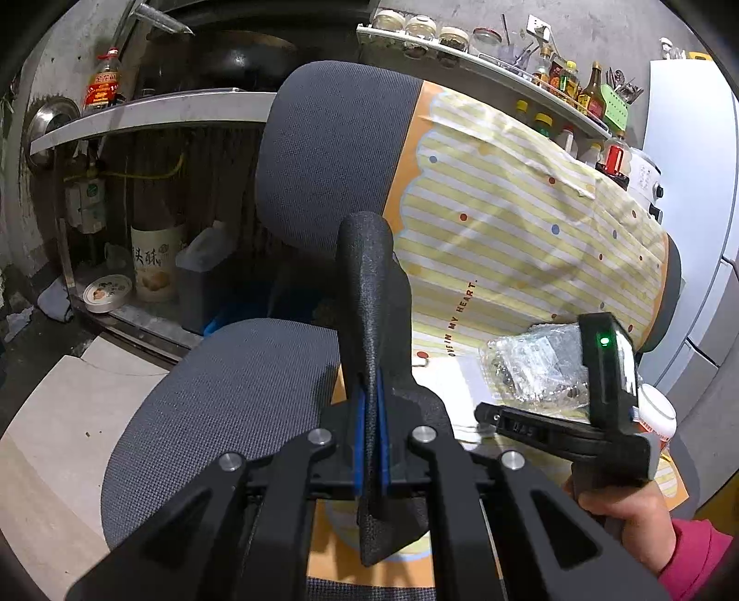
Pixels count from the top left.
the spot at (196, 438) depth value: 6.5 inches
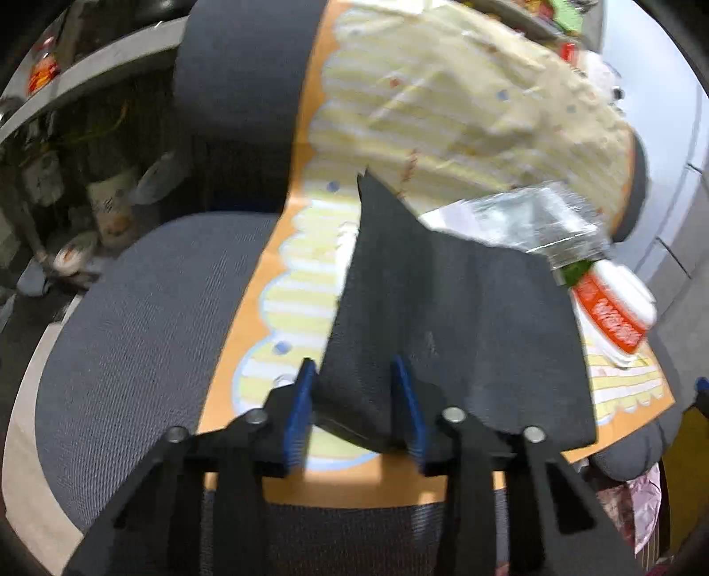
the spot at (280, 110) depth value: 9.8 inches
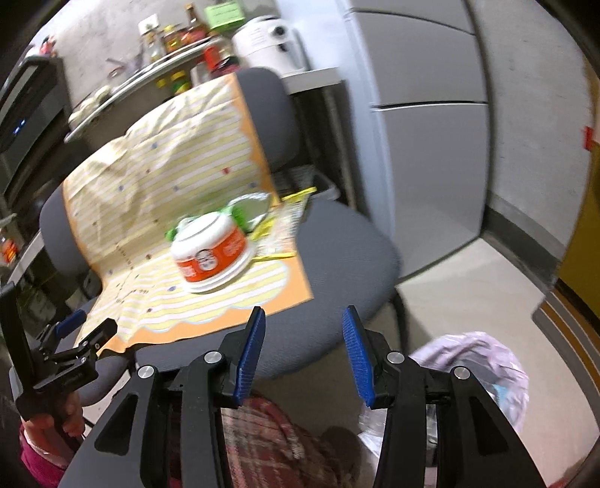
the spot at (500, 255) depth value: 28.4 inches
